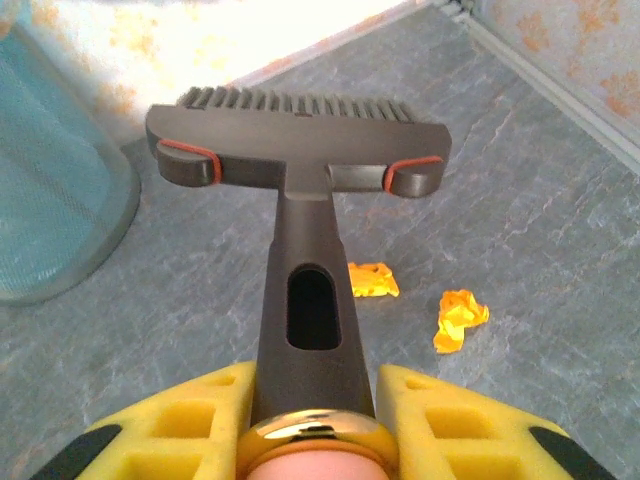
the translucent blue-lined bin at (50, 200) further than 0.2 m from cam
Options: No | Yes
Yes
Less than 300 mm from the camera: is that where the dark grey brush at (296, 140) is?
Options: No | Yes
Yes
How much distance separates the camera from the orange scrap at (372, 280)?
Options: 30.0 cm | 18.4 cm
30.0 cm
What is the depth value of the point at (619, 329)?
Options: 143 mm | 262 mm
262 mm
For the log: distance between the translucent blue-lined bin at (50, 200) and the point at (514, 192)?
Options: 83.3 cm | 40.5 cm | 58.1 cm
40.5 cm
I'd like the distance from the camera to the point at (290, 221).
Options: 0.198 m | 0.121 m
0.121 m
